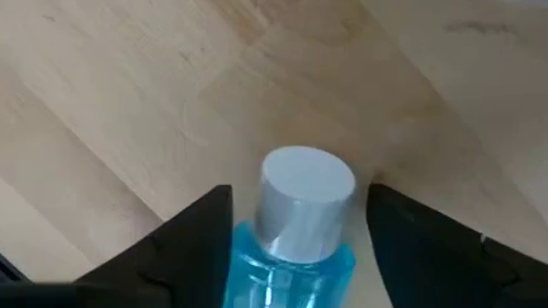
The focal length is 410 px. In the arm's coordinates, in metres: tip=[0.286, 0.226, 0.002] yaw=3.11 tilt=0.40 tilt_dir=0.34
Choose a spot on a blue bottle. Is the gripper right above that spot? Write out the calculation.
Blue bottle: pixel (291, 260)
Going straight down, the gripper lands at: (300, 199)
Gap right in the image ≈ 0.002 m
Gap up in the image ≈ -0.007 m
Image right, in the arm's axes = (cos(yaw), sin(yaw)) = (cos(3.11), sin(3.11)) = (-1.000, 0.032)
Image up, in the arm's axes = (-sin(yaw), cos(yaw)) = (-0.032, -1.000)
Move = gap right * image right + gap up * image up = 0.002 * (-1.000, 0.032) + (-0.007) * (-0.032, -1.000) = (-0.002, 0.007) m
Target = tip + move = (0.286, 0.226) + (-0.002, 0.007) = (0.284, 0.233) m
Distance to move = sqrt((-0.002)^2 + 0.007^2) = 0.007 m
Lined up (within 0.02 m)? 0.007 < 0.02, so yes
